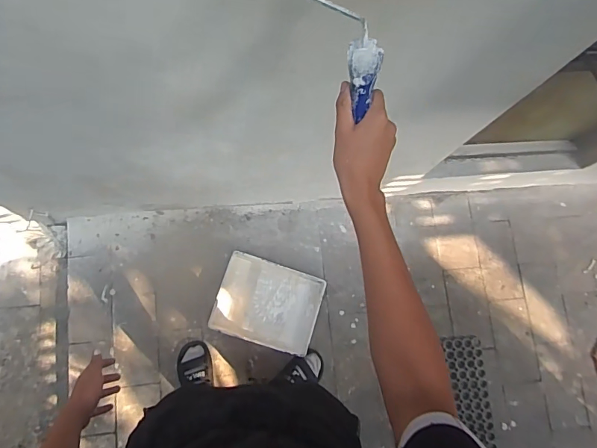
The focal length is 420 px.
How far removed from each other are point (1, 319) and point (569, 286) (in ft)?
7.157

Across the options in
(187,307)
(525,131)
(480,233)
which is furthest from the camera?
(480,233)

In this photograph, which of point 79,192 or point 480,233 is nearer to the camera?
point 79,192

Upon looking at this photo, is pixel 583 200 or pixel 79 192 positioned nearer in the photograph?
pixel 79 192

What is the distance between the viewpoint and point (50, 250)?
1542mm

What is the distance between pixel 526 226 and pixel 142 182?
1493 millimetres

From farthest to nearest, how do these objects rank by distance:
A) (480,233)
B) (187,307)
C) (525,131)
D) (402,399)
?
(480,233), (187,307), (525,131), (402,399)

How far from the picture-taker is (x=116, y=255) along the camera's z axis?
60.15 inches

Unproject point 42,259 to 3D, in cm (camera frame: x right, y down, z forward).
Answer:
(-94.8, 13.2, 153.8)

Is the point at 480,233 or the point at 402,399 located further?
the point at 480,233

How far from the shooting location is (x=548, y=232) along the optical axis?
1724 millimetres

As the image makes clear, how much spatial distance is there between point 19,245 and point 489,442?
1854mm

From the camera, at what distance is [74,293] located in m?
1.522

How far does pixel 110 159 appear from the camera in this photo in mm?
1476

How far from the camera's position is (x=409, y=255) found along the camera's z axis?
1.654 metres

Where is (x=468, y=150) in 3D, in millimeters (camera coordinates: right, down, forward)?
(569, -247, 1449)

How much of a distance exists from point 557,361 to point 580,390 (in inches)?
5.55

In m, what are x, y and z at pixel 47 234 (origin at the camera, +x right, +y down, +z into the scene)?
(-0.912, 0.037, 1.508)

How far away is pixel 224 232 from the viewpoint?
1.546 m

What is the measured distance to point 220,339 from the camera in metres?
1.487

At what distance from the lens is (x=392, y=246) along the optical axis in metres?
0.493

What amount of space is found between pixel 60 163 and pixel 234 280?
0.751 metres

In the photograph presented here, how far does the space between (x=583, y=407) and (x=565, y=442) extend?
0.476 ft
